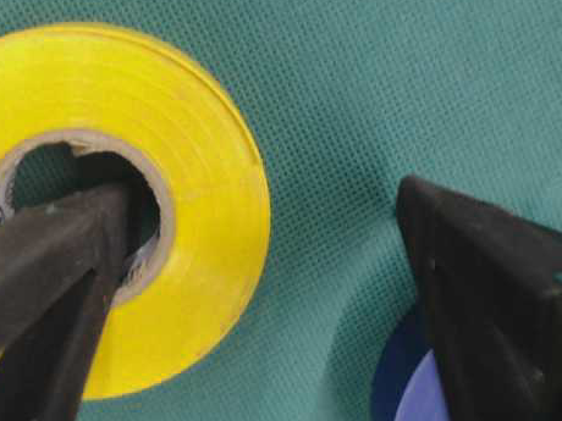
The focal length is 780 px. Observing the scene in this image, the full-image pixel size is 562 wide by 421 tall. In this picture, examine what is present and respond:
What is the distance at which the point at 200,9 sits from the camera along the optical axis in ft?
0.506

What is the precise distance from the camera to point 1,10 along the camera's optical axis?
5.84 inches

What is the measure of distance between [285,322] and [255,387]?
0.67 inches

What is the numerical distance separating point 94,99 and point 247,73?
0.117 ft

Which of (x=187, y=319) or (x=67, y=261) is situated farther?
(x=187, y=319)

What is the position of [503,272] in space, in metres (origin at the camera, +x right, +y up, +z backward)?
(0.031, -0.009, -0.110)

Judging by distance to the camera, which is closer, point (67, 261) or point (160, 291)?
point (67, 261)

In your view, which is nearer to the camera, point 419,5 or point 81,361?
point 81,361

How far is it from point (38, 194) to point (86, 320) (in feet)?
0.106

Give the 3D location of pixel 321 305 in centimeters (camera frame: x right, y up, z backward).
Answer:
(0.9, -2.1, -17.7)

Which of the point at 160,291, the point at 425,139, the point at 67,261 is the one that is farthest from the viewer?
the point at 425,139

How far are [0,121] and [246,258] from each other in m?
0.052

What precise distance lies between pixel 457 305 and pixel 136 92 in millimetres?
69

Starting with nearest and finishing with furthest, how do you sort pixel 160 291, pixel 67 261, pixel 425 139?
pixel 67 261 < pixel 160 291 < pixel 425 139

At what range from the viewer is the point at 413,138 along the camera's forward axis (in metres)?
0.169

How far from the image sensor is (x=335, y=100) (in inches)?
6.46

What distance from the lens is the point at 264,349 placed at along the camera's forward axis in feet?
0.584

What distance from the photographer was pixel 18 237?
121 millimetres

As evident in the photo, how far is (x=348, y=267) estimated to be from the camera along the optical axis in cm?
17.5

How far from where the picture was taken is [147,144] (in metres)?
0.141

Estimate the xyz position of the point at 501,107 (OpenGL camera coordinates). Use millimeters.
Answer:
(48, 22, -170)

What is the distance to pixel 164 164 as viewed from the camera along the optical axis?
143 millimetres

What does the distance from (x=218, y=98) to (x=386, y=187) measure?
49mm
